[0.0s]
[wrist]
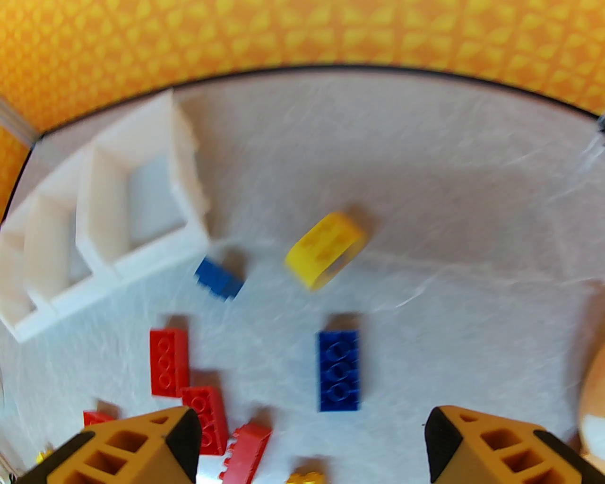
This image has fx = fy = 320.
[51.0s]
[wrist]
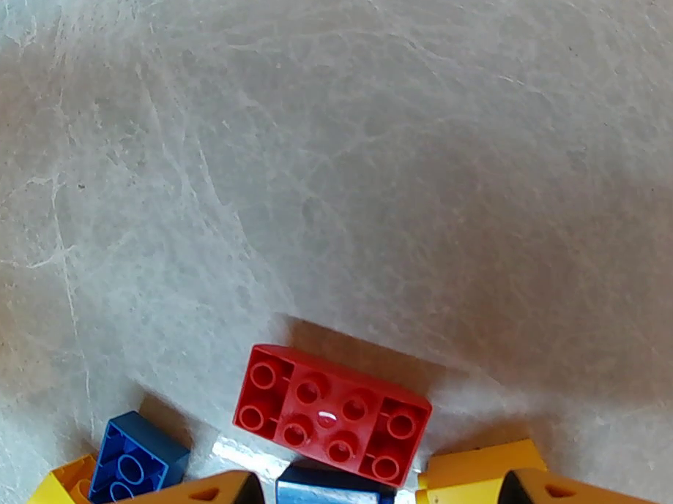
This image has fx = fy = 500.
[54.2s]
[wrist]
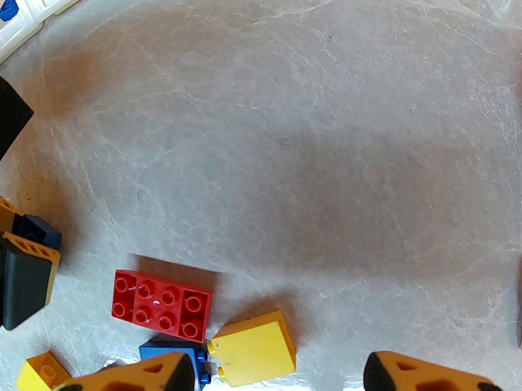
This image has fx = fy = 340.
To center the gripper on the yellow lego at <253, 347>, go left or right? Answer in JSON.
{"estimate": "left"}
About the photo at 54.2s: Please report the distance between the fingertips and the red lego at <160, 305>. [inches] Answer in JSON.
{"estimate_in": 4.5}
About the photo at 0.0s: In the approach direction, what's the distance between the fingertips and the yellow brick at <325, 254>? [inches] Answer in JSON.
{"estimate_in": 6.3}
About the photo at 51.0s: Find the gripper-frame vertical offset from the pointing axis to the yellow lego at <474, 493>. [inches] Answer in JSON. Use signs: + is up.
{"up_in": -2.0}
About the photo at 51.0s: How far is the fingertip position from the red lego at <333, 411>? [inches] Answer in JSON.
{"estimate_in": 2.7}
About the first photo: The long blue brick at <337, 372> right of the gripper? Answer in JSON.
{"estimate": true}
